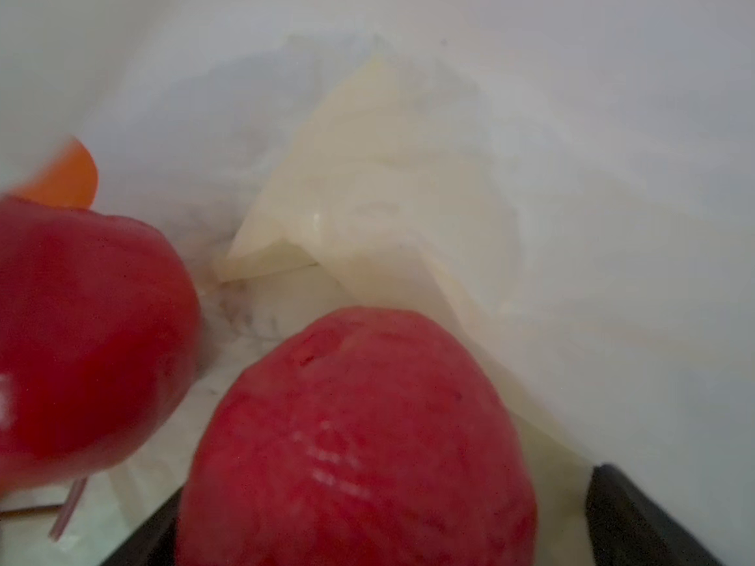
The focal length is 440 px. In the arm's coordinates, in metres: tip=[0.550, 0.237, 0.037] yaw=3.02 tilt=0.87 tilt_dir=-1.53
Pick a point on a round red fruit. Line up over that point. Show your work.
Round red fruit: pixel (353, 469)
Where the gripper would land: (415, 492)
Offset right in the picture ≈ -0.002 m
Offset up in the picture ≈ 0.006 m
Picture right, in the arm's axes = (cos(yaw), sin(yaw)) = (cos(3.02), sin(3.02)) = (-0.993, 0.121)
Picture up, in the arm's axes = (-sin(yaw), cos(yaw)) = (-0.121, -0.993)
Move = offset right × picture right + offset up × picture up = -0.002 × (-0.993, 0.121) + 0.006 × (-0.121, -0.993) = (0.001, -0.006) m
Target = tip + move = (0.550, 0.237) + (0.001, -0.006) = (0.551, 0.231) m
Length of the move = √(0.001² + (-0.006)²) = 0.006 m
Lined up already (within 0.02 m)? 0.006 < 0.02, so yes
